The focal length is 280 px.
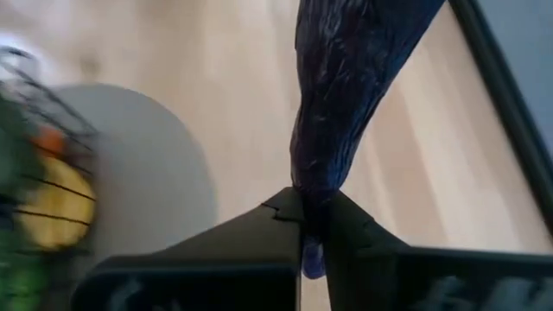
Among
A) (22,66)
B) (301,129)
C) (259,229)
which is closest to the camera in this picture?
(259,229)

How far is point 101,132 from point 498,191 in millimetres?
462

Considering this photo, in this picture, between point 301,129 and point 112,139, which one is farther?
point 112,139

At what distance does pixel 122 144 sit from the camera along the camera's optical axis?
0.34 metres

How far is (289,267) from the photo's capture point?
0.113 ft

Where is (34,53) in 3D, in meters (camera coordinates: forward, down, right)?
(0.385, -0.140, -0.335)

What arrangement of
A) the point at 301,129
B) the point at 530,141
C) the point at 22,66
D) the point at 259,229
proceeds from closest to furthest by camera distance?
the point at 259,229
the point at 301,129
the point at 530,141
the point at 22,66

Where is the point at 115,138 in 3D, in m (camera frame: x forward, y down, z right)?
(0.339, -0.018, -0.195)

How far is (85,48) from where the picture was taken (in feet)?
1.26

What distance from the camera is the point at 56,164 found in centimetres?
27.9

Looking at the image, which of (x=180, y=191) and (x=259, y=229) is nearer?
(x=259, y=229)

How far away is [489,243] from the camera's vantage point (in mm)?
279

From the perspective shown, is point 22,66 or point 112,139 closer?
point 112,139

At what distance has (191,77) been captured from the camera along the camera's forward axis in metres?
0.36

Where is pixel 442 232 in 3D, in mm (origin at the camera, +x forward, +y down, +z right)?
(285, 82, 175)

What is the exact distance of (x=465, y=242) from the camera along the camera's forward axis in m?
0.28

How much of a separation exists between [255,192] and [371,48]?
10.02 inches

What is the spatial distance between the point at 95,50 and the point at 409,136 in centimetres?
42.6

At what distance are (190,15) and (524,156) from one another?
447 millimetres

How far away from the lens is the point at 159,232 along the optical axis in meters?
0.30

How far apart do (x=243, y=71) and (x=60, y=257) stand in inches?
11.50

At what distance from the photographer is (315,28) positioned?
0.07m

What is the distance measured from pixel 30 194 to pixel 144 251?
0.383 ft
